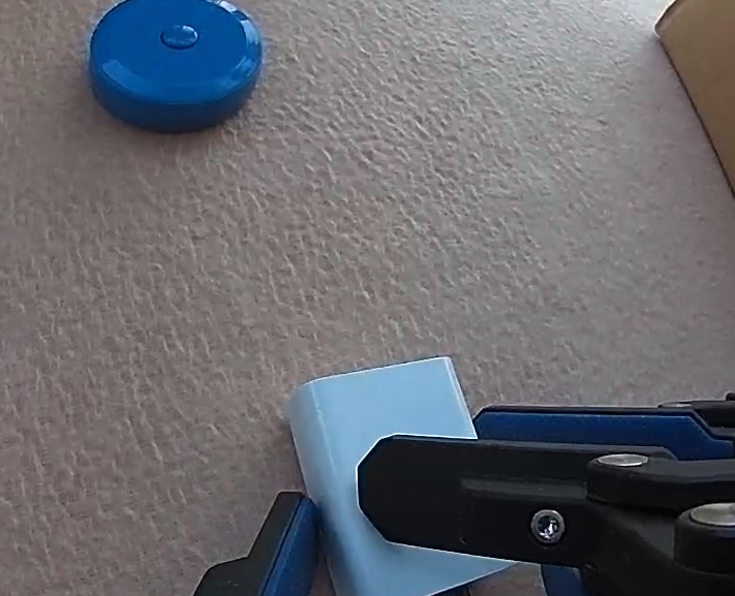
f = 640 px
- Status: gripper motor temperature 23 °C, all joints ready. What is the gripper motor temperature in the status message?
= It is 23 °C.
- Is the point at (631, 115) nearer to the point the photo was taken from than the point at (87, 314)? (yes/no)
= No.
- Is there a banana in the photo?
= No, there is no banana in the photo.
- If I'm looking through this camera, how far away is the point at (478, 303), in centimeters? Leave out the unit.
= 17.1
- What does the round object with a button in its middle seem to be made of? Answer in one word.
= Plastic
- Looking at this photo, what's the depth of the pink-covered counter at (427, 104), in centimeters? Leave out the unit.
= 20.1
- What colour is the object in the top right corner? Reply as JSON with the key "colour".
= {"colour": "brown"}
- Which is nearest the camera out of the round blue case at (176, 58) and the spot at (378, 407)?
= spot at (378, 407)
